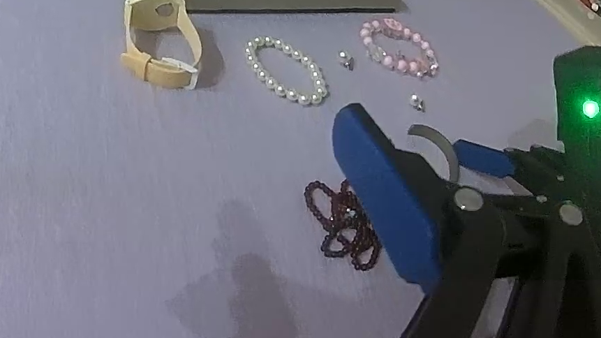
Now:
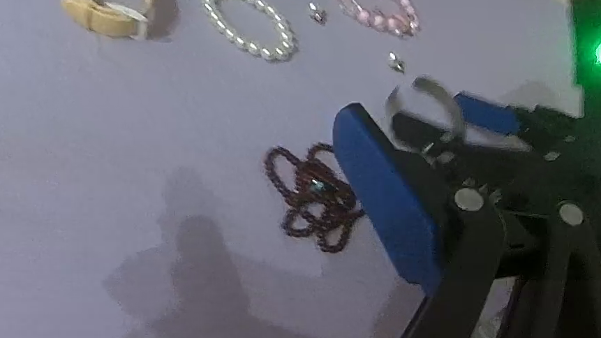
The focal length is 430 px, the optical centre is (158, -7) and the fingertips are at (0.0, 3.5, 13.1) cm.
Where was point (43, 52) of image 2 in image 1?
[105, 101]
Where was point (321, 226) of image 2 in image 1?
[354, 248]
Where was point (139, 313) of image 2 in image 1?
[198, 326]
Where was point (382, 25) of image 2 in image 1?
[405, 68]
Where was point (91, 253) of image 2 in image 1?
[155, 277]
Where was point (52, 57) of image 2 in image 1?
[113, 106]
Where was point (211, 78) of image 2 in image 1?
[255, 122]
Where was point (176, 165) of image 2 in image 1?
[227, 199]
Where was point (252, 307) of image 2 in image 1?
[295, 320]
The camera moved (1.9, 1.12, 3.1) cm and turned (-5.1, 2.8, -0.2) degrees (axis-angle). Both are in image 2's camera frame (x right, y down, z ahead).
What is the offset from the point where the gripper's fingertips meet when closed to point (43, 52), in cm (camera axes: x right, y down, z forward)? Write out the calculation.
Same point in image 1: (105, 101)
Lens distortion: small
With the camera's turn undone = (105, 101) rotated by (5.1, -2.8, 0.2) degrees = (84, 61)
Parallax in x = 84 − 43 = 41 px
Pixels from centre = 84 − 158 = -74 px
Depth = (focal length × move right − pixels from centre × move ahead) ÷ parallax = (430 × 1.9 − (-74) × 3.1) ÷ 41 = (817 − (-229.4)) ÷ 41 = 1046.4 ÷ 41 = 25.5 cm
Right of the camera ≈ -7.1 cm
Down from the camera ≈ 3.6 cm
From the fingertips = (right, down, depth) − fingertips = (-7.1, 3.6, 25.5) − (0.0, 3.5, 13.1) = (-7.1, 0.1, 12.4) cm
Between the fingers? no
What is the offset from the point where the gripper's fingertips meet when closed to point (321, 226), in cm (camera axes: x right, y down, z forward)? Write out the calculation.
Same point in image 1: (354, 248)
Lens distortion: too large to triangulate
Depth by eye ≈ 18.0 cm
Right of the camera ≈ 8.1 cm
Down from the camera ≈ 11.6 cm
From the fingertips = (right, down, depth) − fingertips = (8.1, 11.6, 18.0) − (0.0, 3.5, 13.1) = (8.1, 8.1, 4.9) cm
Between the fingers? no
